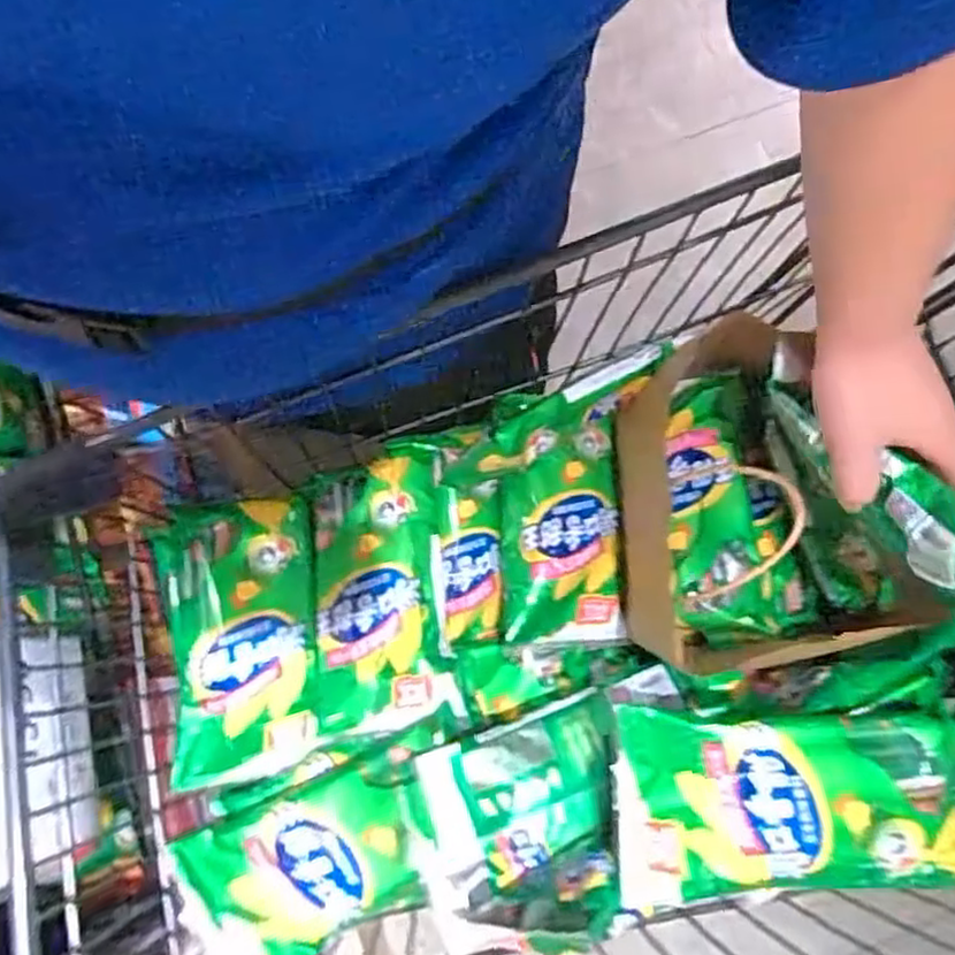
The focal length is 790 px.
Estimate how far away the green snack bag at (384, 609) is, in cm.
60.2
